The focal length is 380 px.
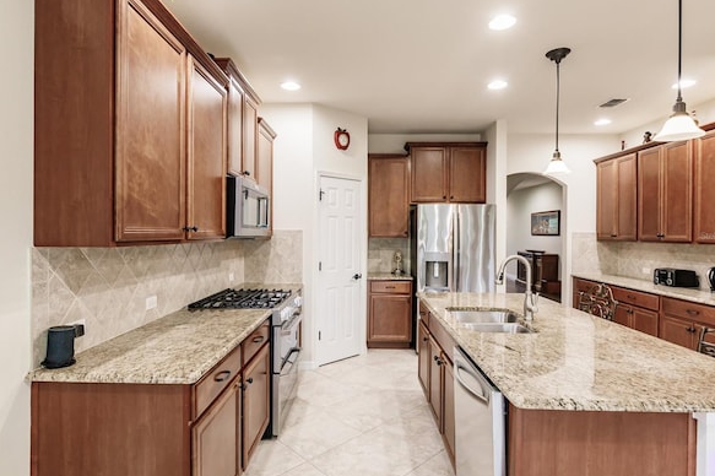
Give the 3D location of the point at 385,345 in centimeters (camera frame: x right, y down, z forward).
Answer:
(35, 136, 484)

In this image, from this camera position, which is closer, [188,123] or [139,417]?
[139,417]

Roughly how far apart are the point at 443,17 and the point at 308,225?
7.49 feet

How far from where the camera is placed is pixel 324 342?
163 inches

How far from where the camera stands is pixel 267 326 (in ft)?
8.35

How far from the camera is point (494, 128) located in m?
4.71

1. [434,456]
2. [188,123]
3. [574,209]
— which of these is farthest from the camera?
[574,209]

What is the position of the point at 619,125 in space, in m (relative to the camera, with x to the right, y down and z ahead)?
(3.36, -1.44, 4.92)

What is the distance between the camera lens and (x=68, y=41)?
141cm

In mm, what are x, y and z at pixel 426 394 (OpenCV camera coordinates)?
(546, 1249, 3052)

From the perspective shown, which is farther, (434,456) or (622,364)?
(434,456)

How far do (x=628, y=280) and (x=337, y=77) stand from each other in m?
4.15

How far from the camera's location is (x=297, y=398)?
332 centimetres

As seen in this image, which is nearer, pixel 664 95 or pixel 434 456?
pixel 434 456

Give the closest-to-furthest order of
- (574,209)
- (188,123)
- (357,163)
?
(188,123) → (357,163) → (574,209)

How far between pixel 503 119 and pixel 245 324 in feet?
13.0

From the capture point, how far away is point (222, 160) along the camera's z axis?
8.05 ft

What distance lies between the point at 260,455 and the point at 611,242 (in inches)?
203

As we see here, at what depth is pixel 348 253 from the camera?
4.41 meters

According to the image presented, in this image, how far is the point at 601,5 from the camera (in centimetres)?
228

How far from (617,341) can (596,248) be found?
4.01m

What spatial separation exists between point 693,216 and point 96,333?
15.9 ft

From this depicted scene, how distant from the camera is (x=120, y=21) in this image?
1430 millimetres
